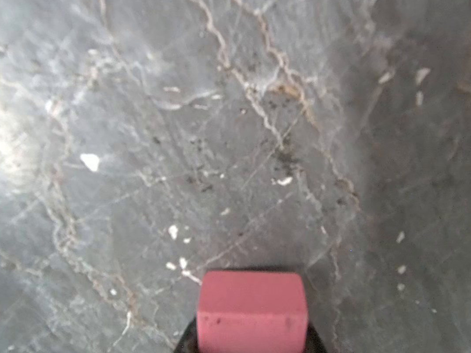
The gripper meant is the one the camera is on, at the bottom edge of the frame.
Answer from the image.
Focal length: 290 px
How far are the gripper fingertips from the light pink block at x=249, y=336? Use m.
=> 0.020
